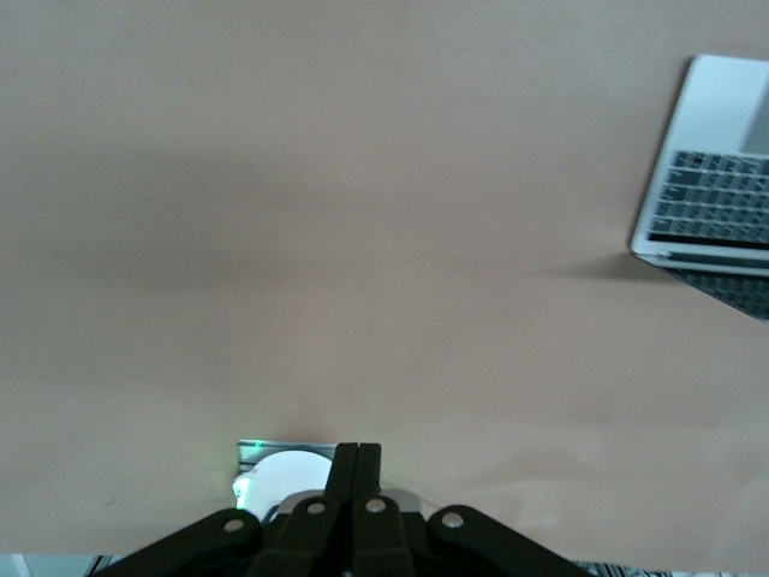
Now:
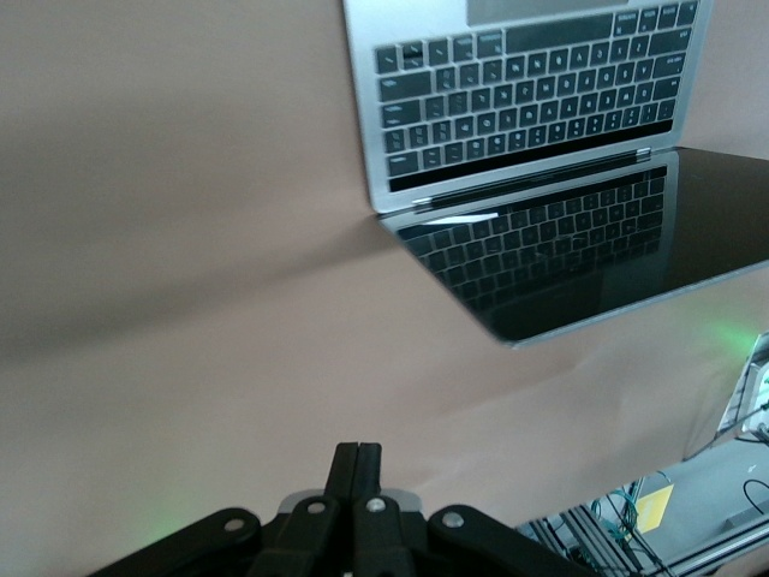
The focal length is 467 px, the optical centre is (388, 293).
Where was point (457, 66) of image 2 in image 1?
[722, 174]
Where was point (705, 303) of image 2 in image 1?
out of view
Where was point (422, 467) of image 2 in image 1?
[568, 463]
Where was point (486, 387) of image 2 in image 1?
[643, 414]
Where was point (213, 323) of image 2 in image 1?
[497, 289]
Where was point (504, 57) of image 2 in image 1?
[754, 176]
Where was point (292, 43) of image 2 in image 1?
[630, 136]
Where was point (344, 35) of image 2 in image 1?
[661, 138]
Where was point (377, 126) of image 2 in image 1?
[656, 196]
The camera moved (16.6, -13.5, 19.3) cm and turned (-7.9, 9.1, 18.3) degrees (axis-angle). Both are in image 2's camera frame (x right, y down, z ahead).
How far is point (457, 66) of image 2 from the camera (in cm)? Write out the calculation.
Same point in image 1: (722, 174)
Lens distortion: small
With the camera's turn undone = (722, 174) rotated by (7.9, -9.1, -18.3) degrees = (576, 31)
Shift in x = 576 - 457 = 119 px
Pixels from centre = 576 - 388 = 188 px
Depth = (focal length × move right - pixels from centre × move ahead) / shift = (467 × 16.6 - 188 × 19.3) / 119 = (7752.2 - 3628.4) / 119 = 4123.8 / 119 = 34.7 cm
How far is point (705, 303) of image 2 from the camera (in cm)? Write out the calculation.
Same point in image 1: out of view, so can't triangulate
Depth by eye ≈ 59.3 cm
